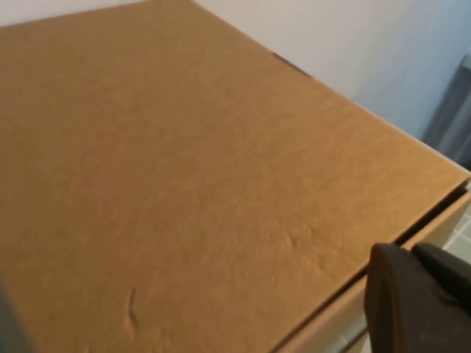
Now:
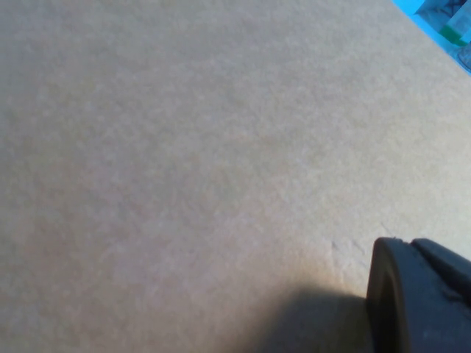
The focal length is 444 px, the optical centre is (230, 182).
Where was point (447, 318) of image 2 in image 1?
on the gripper
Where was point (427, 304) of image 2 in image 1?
on the gripper
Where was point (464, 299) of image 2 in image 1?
on the gripper
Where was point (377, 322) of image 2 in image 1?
on the gripper
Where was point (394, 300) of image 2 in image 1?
on the gripper
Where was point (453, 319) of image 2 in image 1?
on the gripper
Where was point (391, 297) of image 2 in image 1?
on the gripper
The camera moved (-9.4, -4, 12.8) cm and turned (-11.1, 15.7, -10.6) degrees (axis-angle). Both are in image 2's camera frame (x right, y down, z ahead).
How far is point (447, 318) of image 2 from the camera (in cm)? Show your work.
Same point in image 1: it moves with the camera, so can't triangulate
Estimated depth: about 7.8 cm
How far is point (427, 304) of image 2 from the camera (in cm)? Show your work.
Same point in image 1: it moves with the camera, so can't triangulate
Estimated depth: about 8.2 cm
